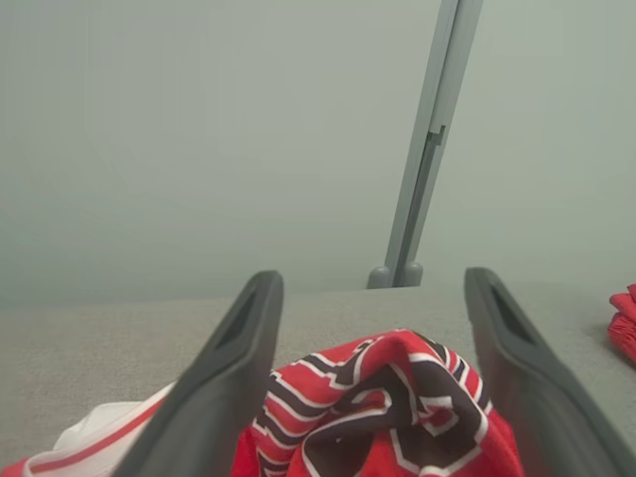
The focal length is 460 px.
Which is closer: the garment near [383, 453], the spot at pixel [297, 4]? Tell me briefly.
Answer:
Closer: the garment near [383, 453]
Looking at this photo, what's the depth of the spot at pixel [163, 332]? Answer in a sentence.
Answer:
The depth is 37.9 cm.
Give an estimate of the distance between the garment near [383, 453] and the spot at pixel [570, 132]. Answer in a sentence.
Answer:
The distance is about 85.0 cm.
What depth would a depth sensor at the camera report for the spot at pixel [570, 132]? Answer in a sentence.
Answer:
The depth is 82.7 cm.
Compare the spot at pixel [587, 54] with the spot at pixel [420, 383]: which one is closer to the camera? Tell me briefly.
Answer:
The spot at pixel [420, 383], I think.
